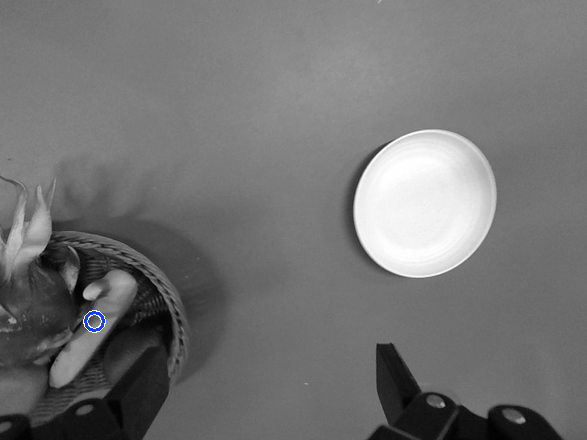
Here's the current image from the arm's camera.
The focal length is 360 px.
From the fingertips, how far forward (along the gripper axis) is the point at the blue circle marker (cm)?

23.9 cm

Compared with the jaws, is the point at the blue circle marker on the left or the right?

Left

